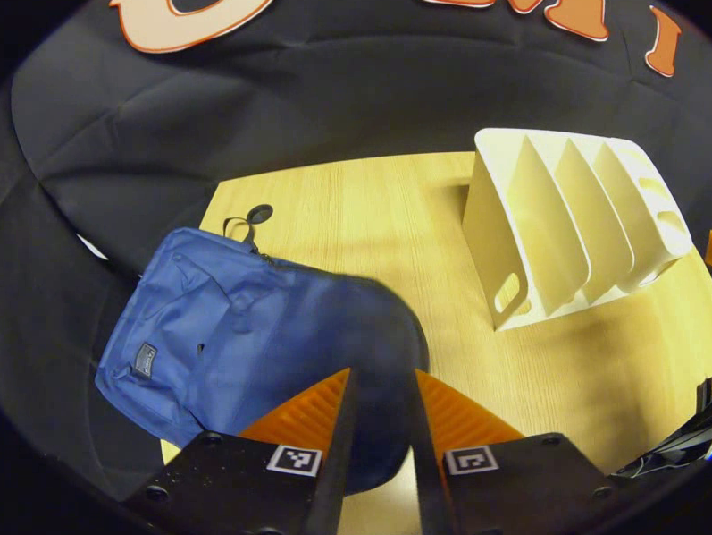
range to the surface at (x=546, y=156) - 335 millimeters
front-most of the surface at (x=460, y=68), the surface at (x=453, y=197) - the surface at (x=460, y=68)
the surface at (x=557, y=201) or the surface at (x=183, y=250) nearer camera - the surface at (x=557, y=201)
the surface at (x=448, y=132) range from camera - 481 millimeters
